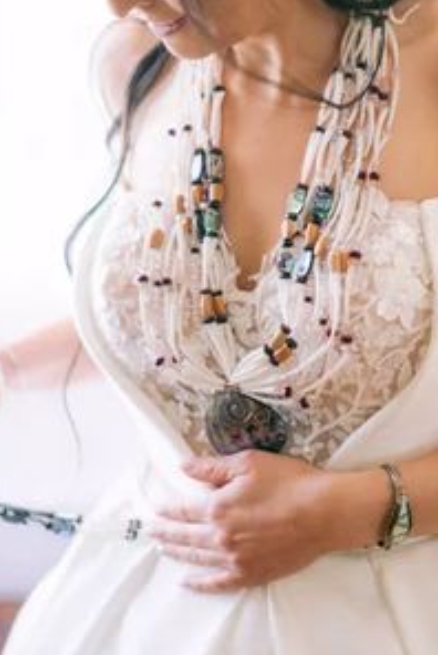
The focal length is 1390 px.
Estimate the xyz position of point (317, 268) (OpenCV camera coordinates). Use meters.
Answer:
(0.06, -0.03, 0.82)

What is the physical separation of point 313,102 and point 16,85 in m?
1.41

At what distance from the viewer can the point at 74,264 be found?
3.11 ft

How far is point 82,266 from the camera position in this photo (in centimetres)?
93

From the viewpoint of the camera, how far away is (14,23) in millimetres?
2171

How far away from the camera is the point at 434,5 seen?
0.86m

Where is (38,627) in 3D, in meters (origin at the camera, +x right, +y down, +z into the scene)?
(-0.12, 0.20, 0.96)

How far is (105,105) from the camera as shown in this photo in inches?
41.0

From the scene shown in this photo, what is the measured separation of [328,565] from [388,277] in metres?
0.19

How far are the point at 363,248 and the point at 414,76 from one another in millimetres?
117

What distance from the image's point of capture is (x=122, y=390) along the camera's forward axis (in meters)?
0.91

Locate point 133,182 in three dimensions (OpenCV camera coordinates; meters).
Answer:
(-0.06, -0.10, 0.95)

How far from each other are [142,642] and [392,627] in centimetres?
15

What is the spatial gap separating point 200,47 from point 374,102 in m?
0.11

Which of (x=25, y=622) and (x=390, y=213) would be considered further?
(x=25, y=622)

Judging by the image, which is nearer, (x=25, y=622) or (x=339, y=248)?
(x=339, y=248)

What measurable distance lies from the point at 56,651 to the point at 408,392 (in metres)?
0.29

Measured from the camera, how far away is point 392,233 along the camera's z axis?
0.82 meters

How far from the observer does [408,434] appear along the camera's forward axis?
85cm

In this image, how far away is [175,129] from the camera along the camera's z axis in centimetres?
93
